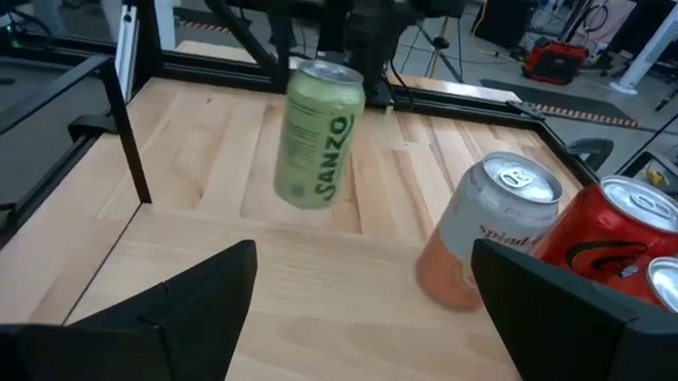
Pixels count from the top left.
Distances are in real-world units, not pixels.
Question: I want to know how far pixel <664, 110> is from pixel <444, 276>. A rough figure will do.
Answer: 16 feet

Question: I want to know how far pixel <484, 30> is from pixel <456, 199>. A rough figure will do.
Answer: 16 feet

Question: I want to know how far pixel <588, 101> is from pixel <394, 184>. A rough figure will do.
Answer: 13 feet

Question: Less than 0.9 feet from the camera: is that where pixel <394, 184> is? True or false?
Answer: false

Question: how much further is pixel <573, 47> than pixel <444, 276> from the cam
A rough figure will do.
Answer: 11 feet

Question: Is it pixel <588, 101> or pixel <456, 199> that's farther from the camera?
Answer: pixel <588, 101>

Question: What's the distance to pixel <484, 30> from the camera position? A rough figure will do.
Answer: 14 feet

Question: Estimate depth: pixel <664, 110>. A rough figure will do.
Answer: 12 feet

